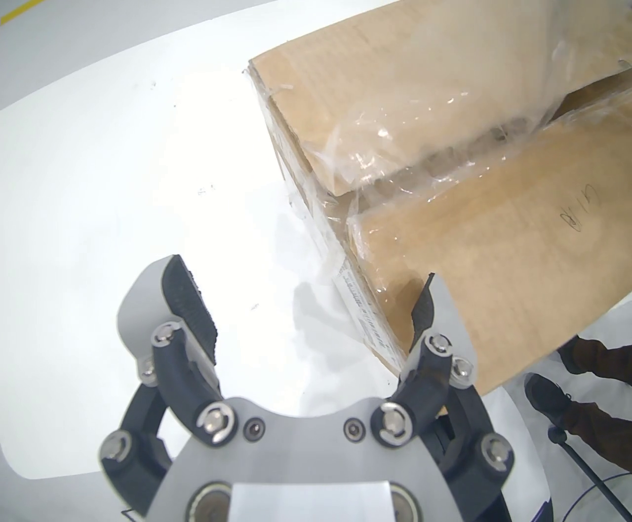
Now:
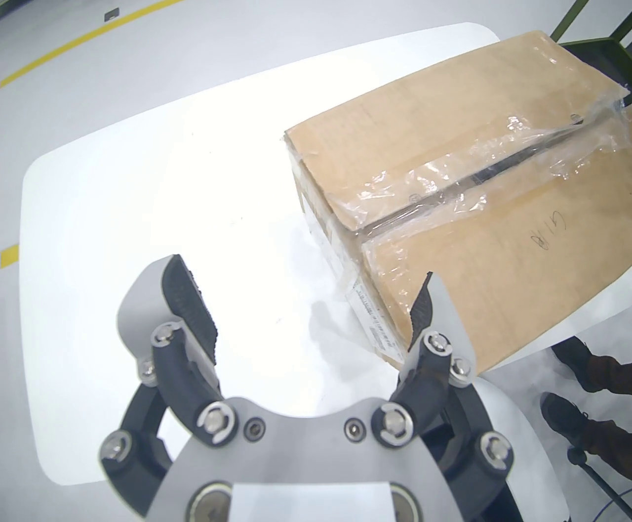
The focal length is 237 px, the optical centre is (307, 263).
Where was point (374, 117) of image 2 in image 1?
[372, 44]
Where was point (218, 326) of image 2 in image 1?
hidden
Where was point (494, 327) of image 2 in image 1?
[518, 329]
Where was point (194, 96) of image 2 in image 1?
[157, 39]
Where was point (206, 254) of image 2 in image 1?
[171, 228]
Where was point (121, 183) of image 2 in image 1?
[71, 144]
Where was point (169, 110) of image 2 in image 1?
[127, 57]
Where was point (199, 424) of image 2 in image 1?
on the gripper
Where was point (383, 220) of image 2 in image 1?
[380, 183]
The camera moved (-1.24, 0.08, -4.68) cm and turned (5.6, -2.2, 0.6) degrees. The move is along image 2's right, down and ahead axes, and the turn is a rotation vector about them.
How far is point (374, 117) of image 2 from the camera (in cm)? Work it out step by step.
In image 1: (372, 44)
Lens distortion: too large to triangulate
Estimated depth ≈ 20.1 cm
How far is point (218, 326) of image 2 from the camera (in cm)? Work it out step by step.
In image 1: hidden, so can't triangulate
Estimated depth ≈ 33.9 cm
